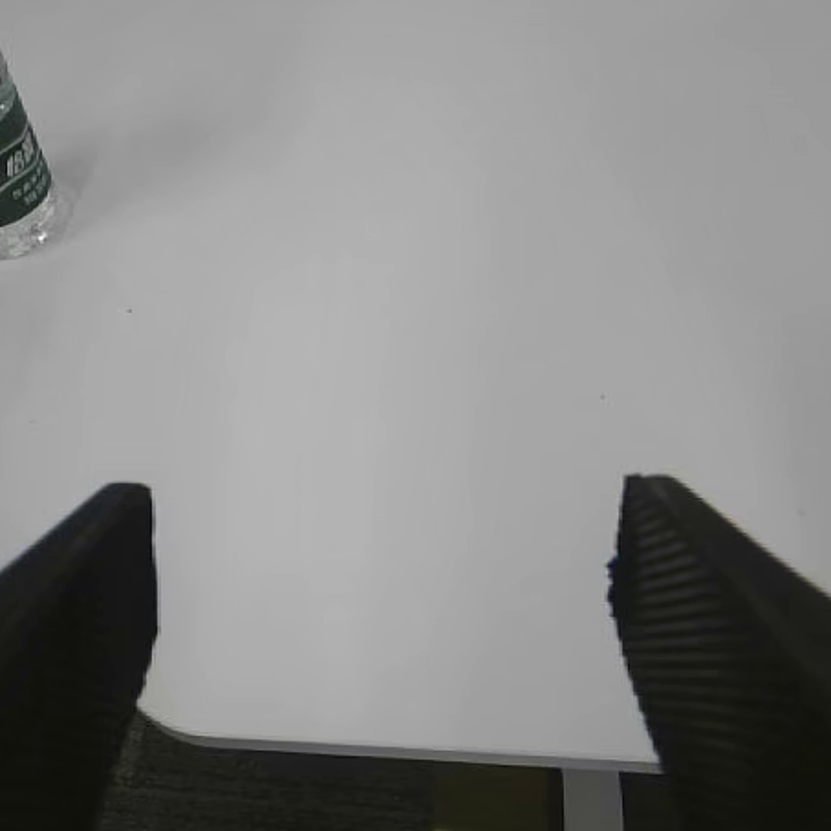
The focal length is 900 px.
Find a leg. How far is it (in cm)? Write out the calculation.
Pixel: (588, 800)
Opposite edges: (564, 799), (621, 799)
Span in pixels = 621 - 564 = 57 px
True span ~ 2.3 cm
Distance from the camera = focal length * true span / span in pixels = 900 * 2.3 / 57 = 36.3 cm
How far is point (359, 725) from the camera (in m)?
0.326
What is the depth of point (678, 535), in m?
0.099
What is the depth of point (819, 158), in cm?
50.8
